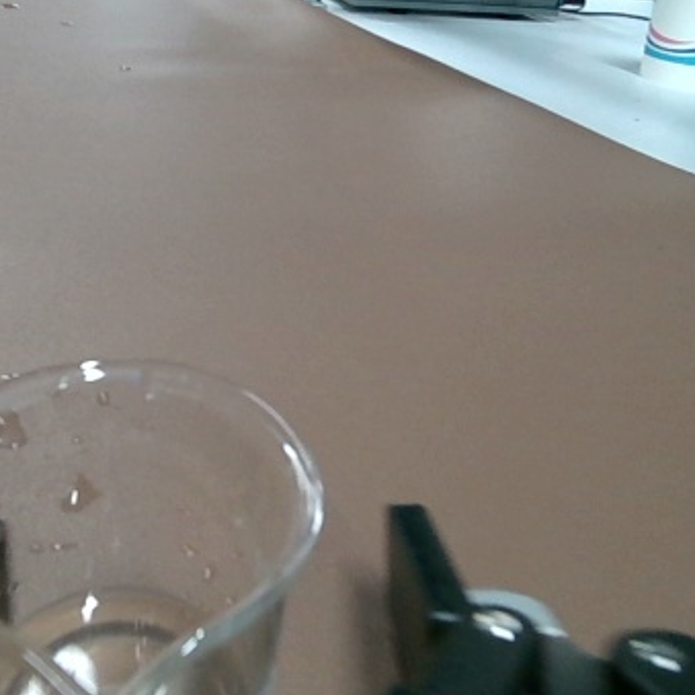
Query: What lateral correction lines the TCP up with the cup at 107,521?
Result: Left: 0.7 in
